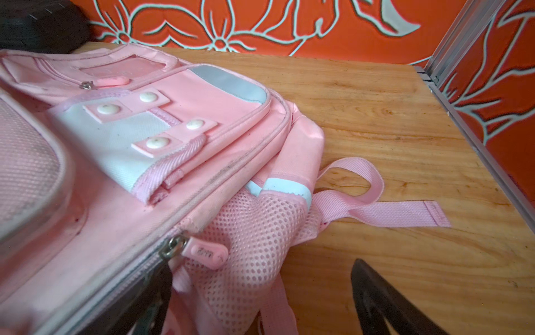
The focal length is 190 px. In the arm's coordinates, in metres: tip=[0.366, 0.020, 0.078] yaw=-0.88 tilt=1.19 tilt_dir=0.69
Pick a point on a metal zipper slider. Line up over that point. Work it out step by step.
Metal zipper slider: at (209, 253)
Going straight down, the gripper lands at: (259, 272)
Offset right in the picture ~ -0.026 m
Offset up in the picture ~ 0.007 m
Picture right, in the arm's axes = (cos(yaw), sin(yaw)) = (cos(-0.88), sin(-0.88)) = (0.637, -0.771)
Picture up, in the arm's axes = (-sin(yaw), cos(yaw)) = (0.771, 0.637)
Move = offset right * picture right + offset up * picture up = -0.026 * (0.637, -0.771) + 0.007 * (0.771, 0.637) = (-0.011, 0.025) m
Goal = tip + move = (0.366, 0.020) + (-0.011, 0.025) = (0.355, 0.045) m
Length of the move = sqrt((-0.011)**2 + 0.025**2) = 0.027 m
Lined up before moving (within 0.02 m)? 0.027 >= 0.02, so no
